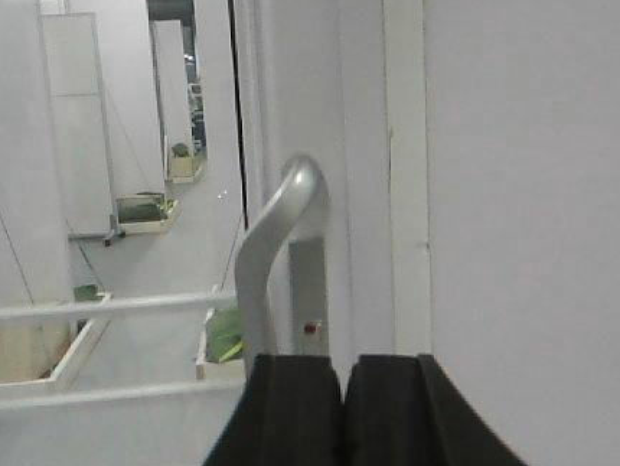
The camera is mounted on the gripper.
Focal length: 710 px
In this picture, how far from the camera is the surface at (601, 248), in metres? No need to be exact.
about 0.55 metres
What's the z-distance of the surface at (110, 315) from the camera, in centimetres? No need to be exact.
about 53 centimetres
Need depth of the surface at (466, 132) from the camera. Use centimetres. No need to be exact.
about 52 centimetres
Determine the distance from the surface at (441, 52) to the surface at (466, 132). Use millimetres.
about 61 millimetres
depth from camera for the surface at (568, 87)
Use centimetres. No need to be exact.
about 51 centimetres
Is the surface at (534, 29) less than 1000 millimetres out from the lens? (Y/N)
Y
